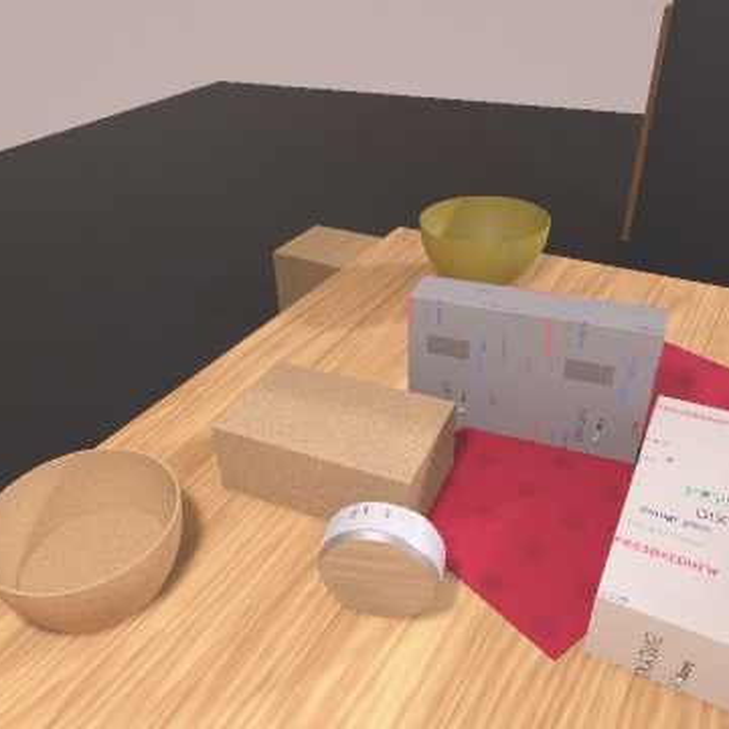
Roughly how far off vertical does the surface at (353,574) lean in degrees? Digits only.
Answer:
0
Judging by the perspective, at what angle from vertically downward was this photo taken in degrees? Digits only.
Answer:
56
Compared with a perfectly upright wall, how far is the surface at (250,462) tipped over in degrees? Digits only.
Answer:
0
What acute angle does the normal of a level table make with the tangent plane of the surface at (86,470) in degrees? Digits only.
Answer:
9
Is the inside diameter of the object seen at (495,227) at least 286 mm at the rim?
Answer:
no
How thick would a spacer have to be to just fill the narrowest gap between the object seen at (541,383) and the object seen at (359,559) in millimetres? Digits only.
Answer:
185
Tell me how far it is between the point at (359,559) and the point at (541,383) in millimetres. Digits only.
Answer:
241
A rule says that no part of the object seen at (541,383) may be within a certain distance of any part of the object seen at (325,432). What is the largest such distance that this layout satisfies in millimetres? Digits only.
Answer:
52
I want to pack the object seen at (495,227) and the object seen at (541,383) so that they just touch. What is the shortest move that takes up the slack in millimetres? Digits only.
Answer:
185
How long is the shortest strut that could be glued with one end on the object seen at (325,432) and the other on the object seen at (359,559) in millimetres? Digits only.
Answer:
30
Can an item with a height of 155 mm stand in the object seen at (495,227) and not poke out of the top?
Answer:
no
